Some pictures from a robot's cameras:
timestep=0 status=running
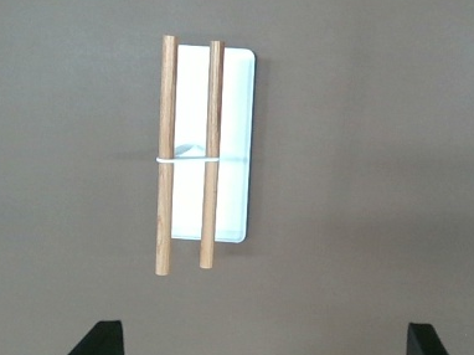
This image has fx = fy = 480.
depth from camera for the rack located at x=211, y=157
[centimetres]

50.9

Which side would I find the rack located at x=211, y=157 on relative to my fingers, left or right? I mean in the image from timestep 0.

left

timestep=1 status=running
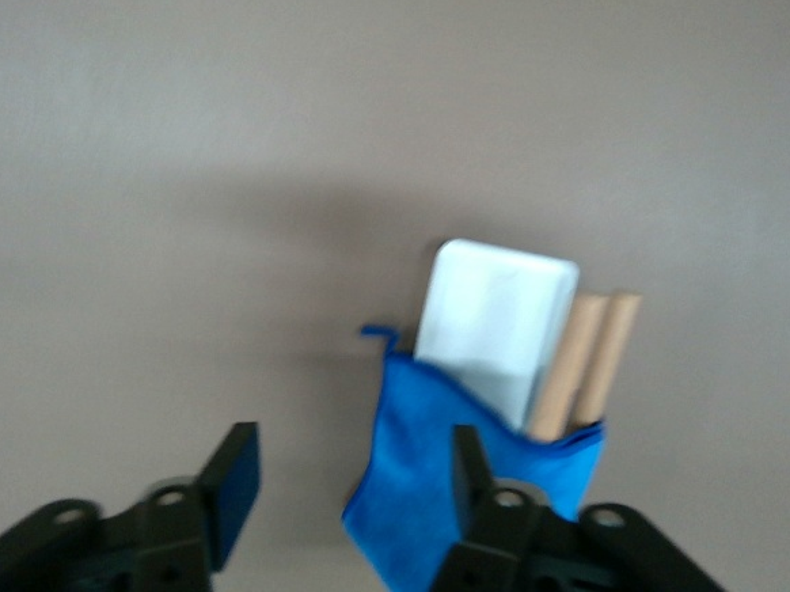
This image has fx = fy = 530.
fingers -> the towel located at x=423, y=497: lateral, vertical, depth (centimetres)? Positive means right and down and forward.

[+3.4, +9.8, +16.6]

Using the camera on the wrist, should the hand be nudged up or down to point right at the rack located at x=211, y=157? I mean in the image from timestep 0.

up

